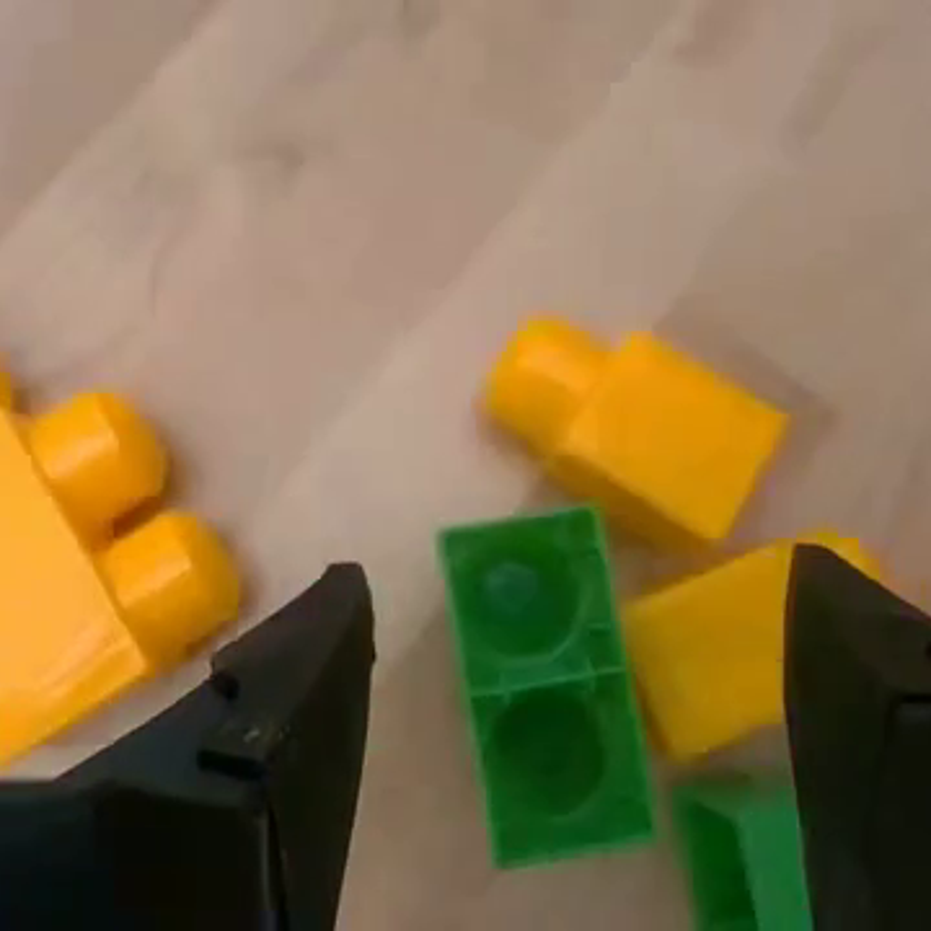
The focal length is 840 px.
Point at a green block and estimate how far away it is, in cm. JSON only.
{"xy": [541, 678], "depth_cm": 15.7}
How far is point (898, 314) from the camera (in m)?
0.205
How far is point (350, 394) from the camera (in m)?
0.201
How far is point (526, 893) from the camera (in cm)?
18.4
